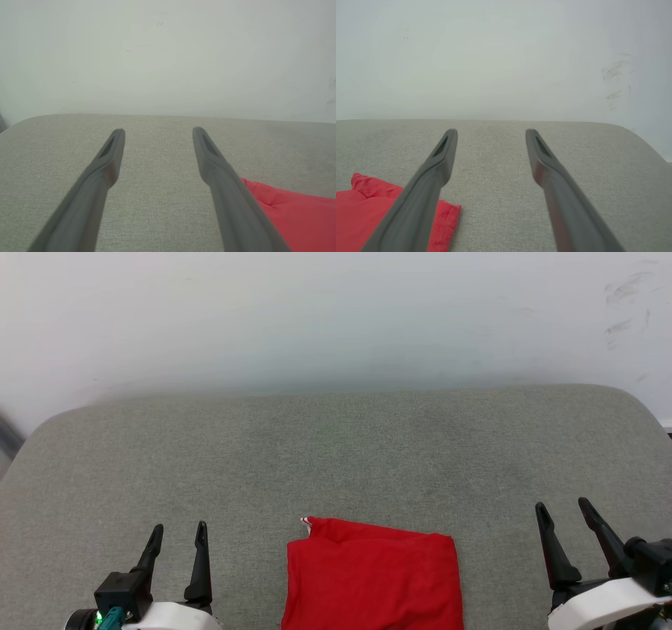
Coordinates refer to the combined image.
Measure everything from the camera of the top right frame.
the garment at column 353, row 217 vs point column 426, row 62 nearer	The garment at column 353, row 217.
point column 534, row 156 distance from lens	8.8 cm.
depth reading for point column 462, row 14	55.0 cm.
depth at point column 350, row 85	69.8 cm.
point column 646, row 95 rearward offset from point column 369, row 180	37.9 cm.
